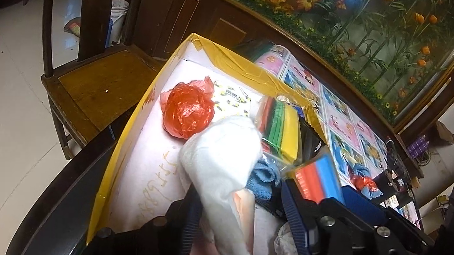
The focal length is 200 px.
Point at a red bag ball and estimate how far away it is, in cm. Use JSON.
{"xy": [187, 112], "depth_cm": 15.1}
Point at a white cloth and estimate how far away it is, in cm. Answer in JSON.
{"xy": [222, 159], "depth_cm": 10.9}
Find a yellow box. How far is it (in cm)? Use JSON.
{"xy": [235, 58], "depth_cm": 27.2}
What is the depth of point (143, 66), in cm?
64.3
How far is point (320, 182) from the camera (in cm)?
14.1
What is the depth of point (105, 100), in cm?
46.1
